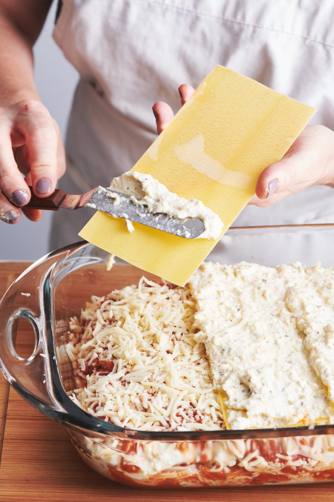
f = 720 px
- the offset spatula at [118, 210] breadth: 19 mm
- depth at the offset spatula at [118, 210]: 605 mm
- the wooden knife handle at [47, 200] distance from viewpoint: 595 mm
